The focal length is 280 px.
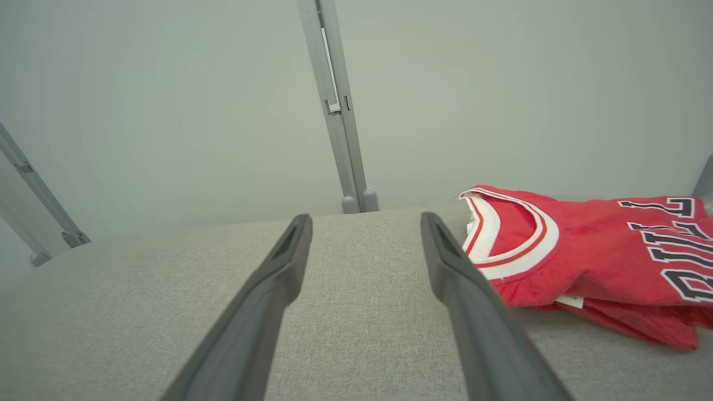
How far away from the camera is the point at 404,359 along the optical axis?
0.220 metres

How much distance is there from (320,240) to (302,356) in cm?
17.1

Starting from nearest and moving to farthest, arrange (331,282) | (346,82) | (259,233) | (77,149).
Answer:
(331,282), (259,233), (346,82), (77,149)

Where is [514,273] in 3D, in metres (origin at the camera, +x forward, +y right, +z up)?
(0.205, 0.120, -0.057)

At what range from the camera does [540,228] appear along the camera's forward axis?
8.99 inches

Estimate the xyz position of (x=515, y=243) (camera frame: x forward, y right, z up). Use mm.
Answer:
(220, 130, -36)

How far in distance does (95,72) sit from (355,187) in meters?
0.713

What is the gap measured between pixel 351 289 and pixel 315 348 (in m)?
0.071

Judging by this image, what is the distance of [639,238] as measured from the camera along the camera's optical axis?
205mm

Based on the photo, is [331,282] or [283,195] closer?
[331,282]

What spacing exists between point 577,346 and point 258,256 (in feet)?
1.162

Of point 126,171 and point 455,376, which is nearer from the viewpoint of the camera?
point 455,376

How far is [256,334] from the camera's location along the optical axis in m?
0.063

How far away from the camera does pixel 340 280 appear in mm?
307

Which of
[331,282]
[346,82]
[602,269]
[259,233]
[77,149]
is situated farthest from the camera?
[77,149]

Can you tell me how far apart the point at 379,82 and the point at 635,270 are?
0.560m

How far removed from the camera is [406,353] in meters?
0.223

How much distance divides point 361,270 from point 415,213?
0.150 metres

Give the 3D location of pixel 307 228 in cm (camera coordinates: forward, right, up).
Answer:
(10.0, -1.7, -1.1)

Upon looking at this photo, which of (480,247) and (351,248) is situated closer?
(480,247)

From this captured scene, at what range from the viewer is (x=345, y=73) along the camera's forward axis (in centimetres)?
61.9

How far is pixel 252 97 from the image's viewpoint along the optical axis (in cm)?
65.4

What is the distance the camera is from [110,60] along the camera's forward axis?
632 mm
